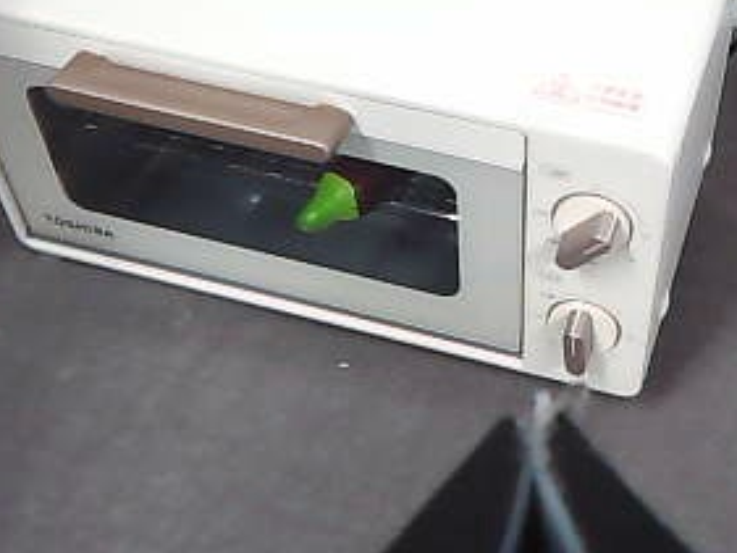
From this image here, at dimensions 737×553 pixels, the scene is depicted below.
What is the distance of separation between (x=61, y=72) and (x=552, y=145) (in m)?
0.224

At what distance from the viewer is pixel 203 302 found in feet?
2.303

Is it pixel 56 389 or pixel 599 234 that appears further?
pixel 56 389

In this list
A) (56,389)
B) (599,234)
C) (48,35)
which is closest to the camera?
(599,234)

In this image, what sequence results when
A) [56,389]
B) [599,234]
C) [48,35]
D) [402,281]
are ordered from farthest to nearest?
[56,389] → [402,281] → [48,35] → [599,234]

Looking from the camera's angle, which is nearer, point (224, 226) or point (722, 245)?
point (224, 226)

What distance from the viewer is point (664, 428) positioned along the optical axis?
625mm

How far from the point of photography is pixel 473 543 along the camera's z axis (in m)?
0.099

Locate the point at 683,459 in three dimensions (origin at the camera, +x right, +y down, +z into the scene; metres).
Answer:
(0.165, 0.097, 0.612)

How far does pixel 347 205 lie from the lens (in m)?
0.579

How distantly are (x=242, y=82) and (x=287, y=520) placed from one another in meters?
0.221

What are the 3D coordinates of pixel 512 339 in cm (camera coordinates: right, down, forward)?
(7.4, 3.3, 61.0)

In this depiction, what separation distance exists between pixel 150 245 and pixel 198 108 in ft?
0.511

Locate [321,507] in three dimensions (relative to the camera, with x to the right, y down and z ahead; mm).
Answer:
(-23, 116, 611)

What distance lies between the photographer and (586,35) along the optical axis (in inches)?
20.69

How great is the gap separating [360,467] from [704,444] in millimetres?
182

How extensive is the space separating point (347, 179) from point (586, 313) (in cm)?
13.2

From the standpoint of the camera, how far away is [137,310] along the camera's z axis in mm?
702

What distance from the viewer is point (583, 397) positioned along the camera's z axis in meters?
0.642

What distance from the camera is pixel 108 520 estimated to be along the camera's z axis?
616 mm

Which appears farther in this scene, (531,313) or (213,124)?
(531,313)

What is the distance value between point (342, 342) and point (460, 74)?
215 millimetres

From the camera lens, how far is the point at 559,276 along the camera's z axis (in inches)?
21.68
